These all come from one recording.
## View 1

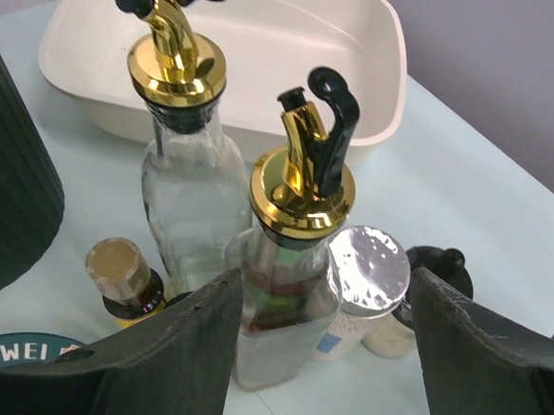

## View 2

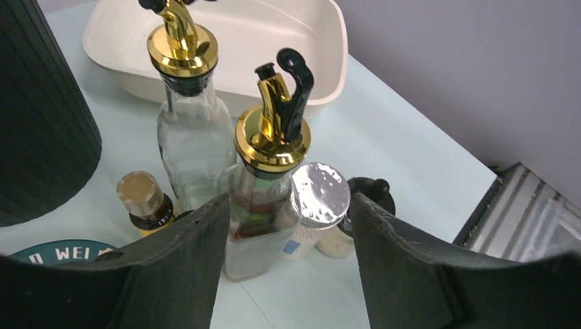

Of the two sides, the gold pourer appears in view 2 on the left.
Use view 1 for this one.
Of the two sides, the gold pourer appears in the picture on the left.
